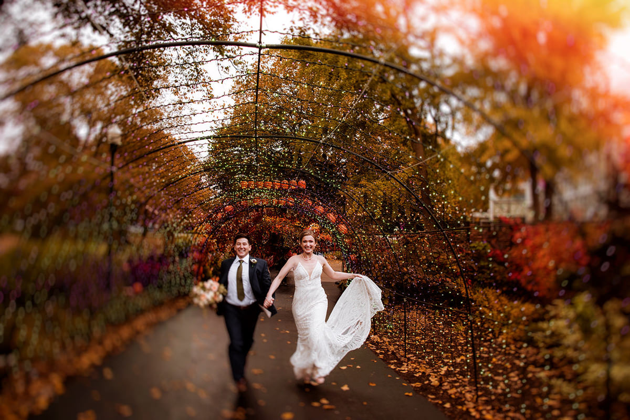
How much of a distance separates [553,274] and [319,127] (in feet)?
14.6

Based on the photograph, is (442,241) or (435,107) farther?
(442,241)

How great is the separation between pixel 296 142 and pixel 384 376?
474 cm

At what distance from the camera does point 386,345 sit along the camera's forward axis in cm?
762

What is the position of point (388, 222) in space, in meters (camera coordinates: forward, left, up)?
(8.42, -1.49, -0.26)

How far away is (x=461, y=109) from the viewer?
3697mm

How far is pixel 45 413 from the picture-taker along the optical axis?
2.06 m

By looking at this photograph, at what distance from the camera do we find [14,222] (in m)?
2.02

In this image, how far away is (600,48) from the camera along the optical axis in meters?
2.25

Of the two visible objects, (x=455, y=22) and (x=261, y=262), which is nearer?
(x=455, y=22)

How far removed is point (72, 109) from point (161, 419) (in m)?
2.07

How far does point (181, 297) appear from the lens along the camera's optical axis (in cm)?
371

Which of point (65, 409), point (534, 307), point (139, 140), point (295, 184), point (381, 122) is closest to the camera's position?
point (65, 409)

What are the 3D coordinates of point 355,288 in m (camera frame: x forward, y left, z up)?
(6.00, -0.59, -1.14)

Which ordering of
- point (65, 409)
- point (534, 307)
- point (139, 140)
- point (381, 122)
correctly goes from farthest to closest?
1. point (381, 122)
2. point (139, 140)
3. point (534, 307)
4. point (65, 409)

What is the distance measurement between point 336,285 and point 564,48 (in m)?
13.4

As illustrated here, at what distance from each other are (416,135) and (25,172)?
5708 millimetres

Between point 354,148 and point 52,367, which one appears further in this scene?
point 354,148

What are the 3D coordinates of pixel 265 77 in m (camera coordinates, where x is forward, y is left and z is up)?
(5.53, 0.66, 1.78)

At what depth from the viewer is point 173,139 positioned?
5.72m

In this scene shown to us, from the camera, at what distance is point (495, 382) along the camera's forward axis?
498 centimetres

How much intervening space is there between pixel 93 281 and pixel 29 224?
1.93 ft

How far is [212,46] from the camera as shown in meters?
4.85
